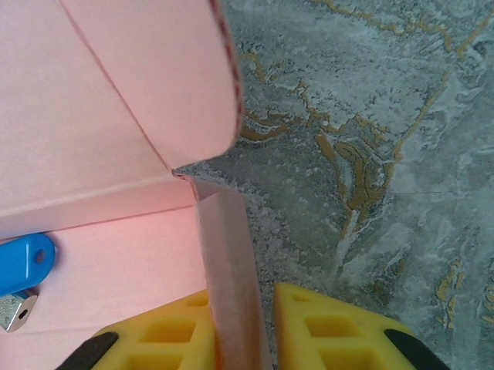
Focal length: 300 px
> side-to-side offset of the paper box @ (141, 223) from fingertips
Close to 0.042m to the left.
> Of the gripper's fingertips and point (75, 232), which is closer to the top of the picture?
Point (75, 232) is nearer the top of the picture than the gripper's fingertips.
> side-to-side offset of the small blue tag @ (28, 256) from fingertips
Close to 0.087m to the left.
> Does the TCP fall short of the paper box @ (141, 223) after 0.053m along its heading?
No.
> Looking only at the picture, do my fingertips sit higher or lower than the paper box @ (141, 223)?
In the picture, the fingertips appear lower than the paper box @ (141, 223).
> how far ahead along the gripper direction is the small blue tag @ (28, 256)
The small blue tag @ (28, 256): 0.025m.
